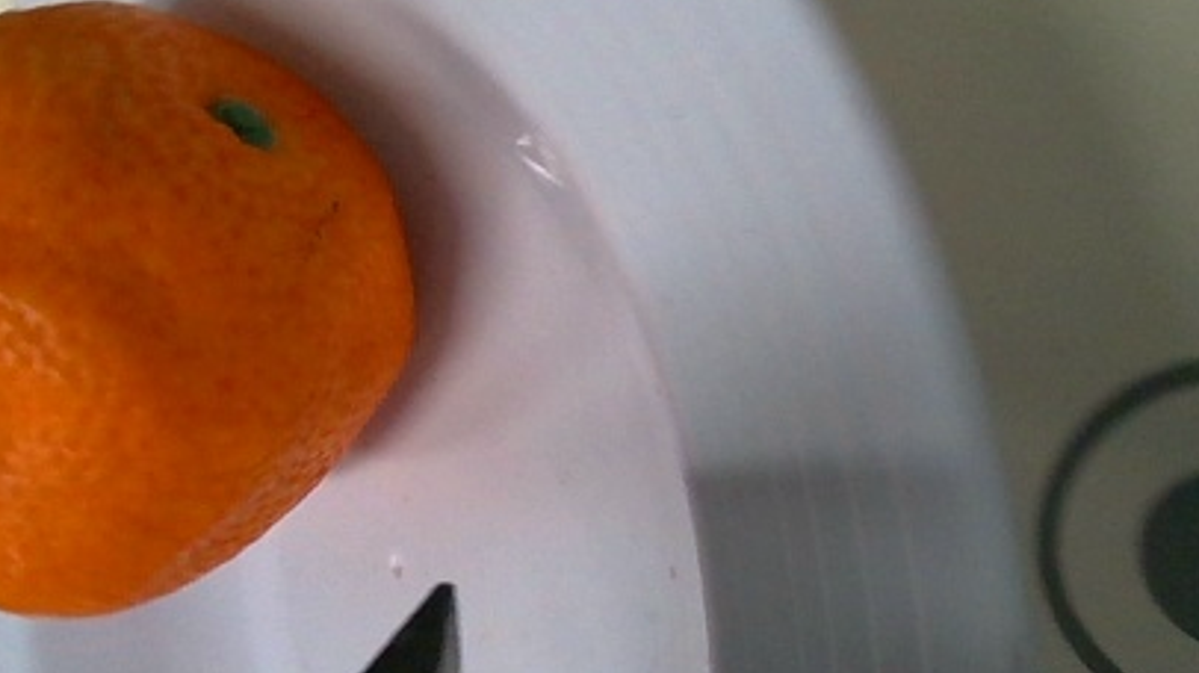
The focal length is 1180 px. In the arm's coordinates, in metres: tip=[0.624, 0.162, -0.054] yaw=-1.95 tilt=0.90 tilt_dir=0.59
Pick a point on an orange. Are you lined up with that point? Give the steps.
Orange: pixel (98, 273)
Where the gripper would land if it went straight down: (841, 557)
Gap right in the picture ≈ -0.061 m
Gap up in the picture ≈ 0.028 m
Picture right, in the arm's axes = (cos(yaw), sin(yaw)) = (cos(-1.95), sin(-1.95)) = (-0.370, -0.929)
Picture up, in the arm's axes = (-sin(yaw), cos(yaw)) = (0.929, -0.370)
Move = gap right × picture right + gap up × picture up = -0.061 × (-0.370, -0.929) + 0.028 × (0.929, -0.370) = (0.049, 0.046) m
New position = tip + move = (0.624, 0.162) + (0.049, 0.046) = (0.673, 0.208) m
Distance to move = √(0.049² + 0.046²) = 0.067 m
Lined up (within 0.02 m)? 0.067 ≥ 0.02, so no
